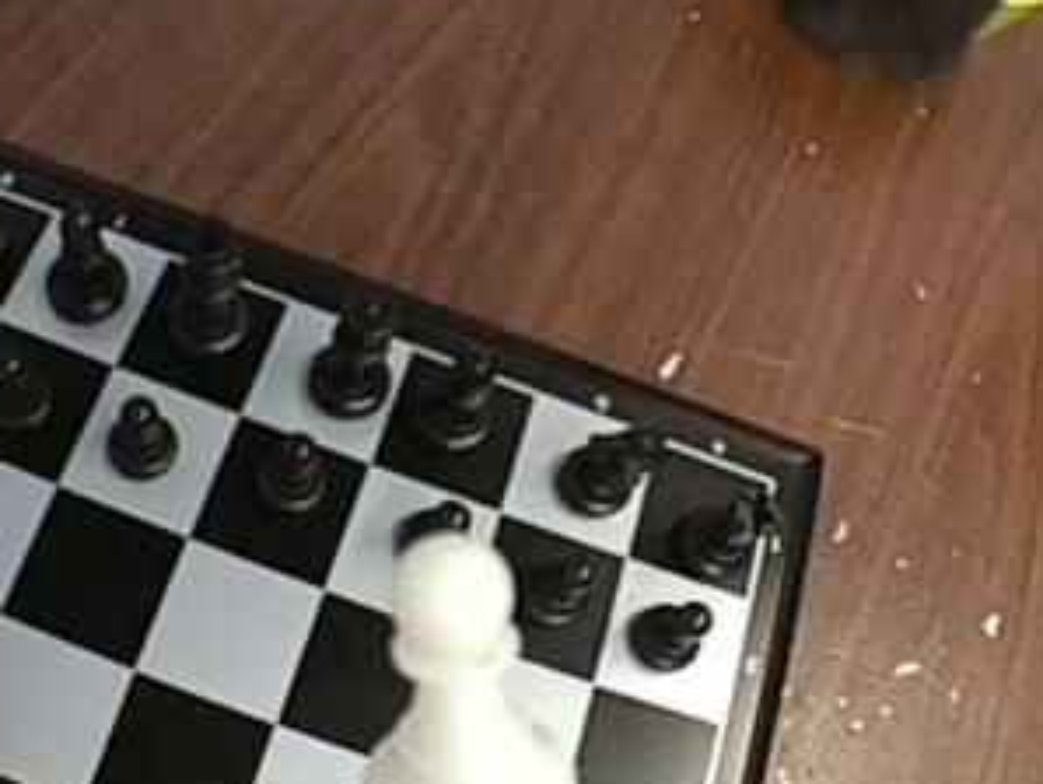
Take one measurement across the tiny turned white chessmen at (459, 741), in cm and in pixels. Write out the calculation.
Real span ~ 1.2 cm
Edge pixels: (368, 763), (535, 724)
Span in pixels = sqrt((535 - 368)**2 + (763 - 724)**2) = 171 px
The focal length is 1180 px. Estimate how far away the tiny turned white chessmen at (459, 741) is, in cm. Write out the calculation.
Distance = focal length * real span / span in pixels = 1180 * 1.2 / 171 = 8.3 cm
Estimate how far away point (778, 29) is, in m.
0.390
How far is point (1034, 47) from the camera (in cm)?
42.5
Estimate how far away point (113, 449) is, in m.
0.248
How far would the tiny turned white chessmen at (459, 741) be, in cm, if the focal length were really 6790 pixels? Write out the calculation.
Distance = focal length * real span / span in pixels = 6790 * 1.2 / 171 = 47.6 cm
